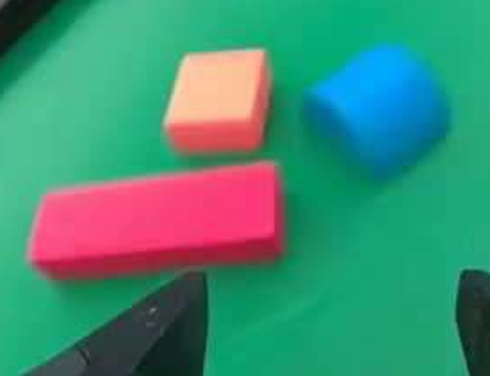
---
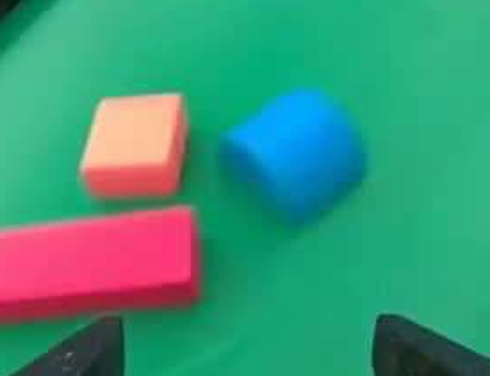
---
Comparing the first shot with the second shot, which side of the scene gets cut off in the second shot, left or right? left
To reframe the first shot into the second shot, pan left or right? right
